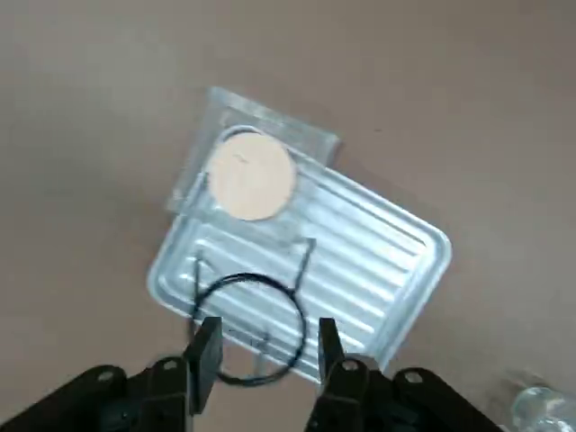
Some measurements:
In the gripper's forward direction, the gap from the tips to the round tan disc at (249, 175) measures 19 centimetres.
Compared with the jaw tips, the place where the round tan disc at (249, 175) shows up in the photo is higher.
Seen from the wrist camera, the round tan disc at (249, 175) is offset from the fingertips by 3 centimetres to the left.
